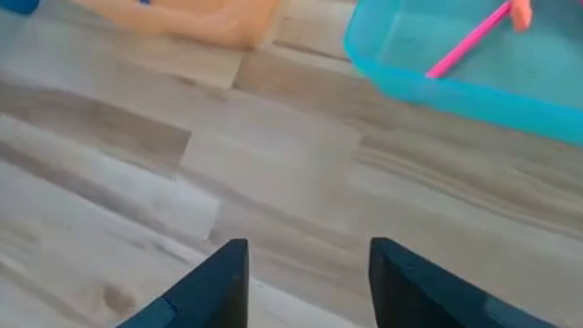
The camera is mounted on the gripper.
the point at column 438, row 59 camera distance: 33.1cm
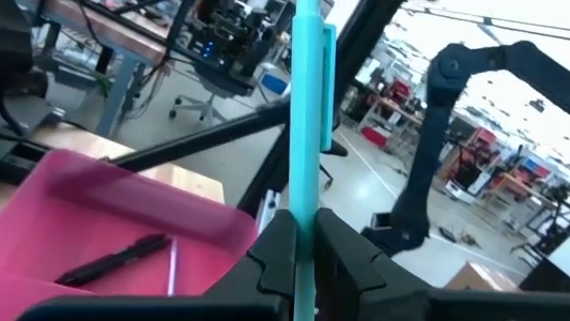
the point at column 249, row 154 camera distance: 332.9cm
